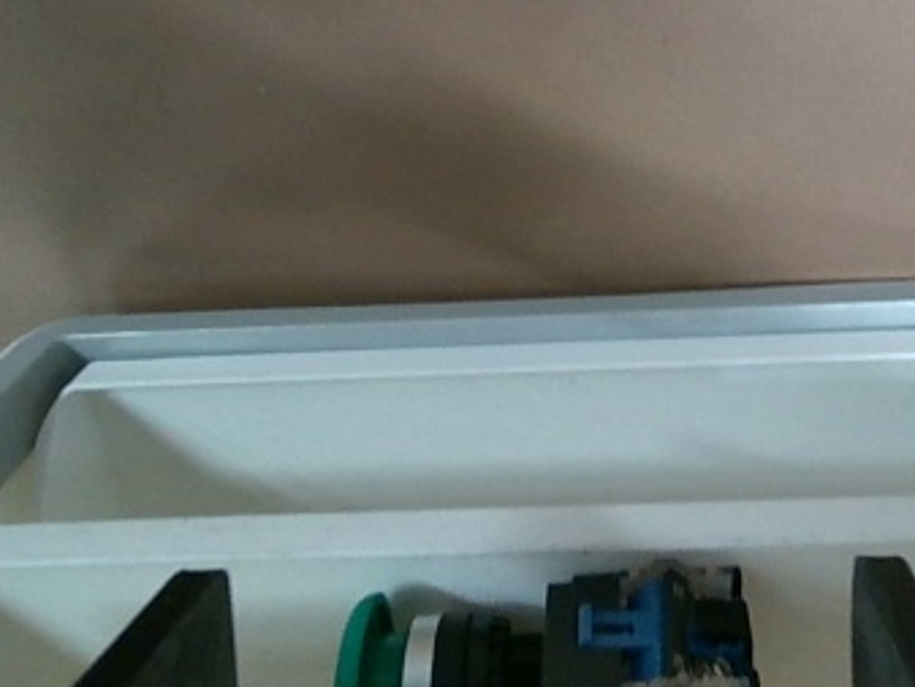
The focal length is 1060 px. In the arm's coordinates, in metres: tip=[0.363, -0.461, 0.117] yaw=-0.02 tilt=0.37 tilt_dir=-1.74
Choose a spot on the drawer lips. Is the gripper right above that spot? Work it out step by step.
Drawer lips: at (555, 520)
Going straight down, the gripper lands at: (602, 222)
Offset right in the image ≈ -0.004 m
Offset up in the image ≈ -0.022 m
Image right, in the arm's axes = (cos(yaw), sin(yaw)) = (cos(-0.02), sin(-0.02)) = (1.000, -0.020)
Image up, in the arm's axes = (-sin(yaw), cos(yaw)) = (0.020, 1.000)
Move = offset right · image right + offset up · image up = -0.004 · (1.000, -0.020) + (-0.022) · (0.020, 1.000) = (-0.004, -0.022) m
Target = tip + move = (0.363, -0.461) + (-0.004, -0.022) = (0.359, -0.483) m
Distance to move = √((-0.004)² + (-0.022)²) = 0.022 m
Lined up (within 0.02 m)? 0.022 ≥ 0.02, so no
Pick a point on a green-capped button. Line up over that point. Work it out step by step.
Green-capped button: at (544, 666)
Going straight down, the gripper lands at: (602, 222)
Offset right in the image ≈ -0.003 m
Offset up in the image ≈ -0.027 m
Image right, in the arm's axes = (cos(yaw), sin(yaw)) = (cos(-0.02), sin(-0.02)) = (1.000, -0.020)
Image up, in the arm's axes = (-sin(yaw), cos(yaw)) = (0.020, 1.000)
Move = offset right · image right + offset up · image up = -0.003 · (1.000, -0.020) + (-0.027) · (0.020, 1.000) = (-0.004, -0.027) m
Target = tip + move = (0.363, -0.461) + (-0.004, -0.027) = (0.359, -0.488) m
Distance to move = √((-0.004)² + (-0.027)²) = 0.027 m
Lined up already (within 0.02 m)? 0.027 ≥ 0.02, so no
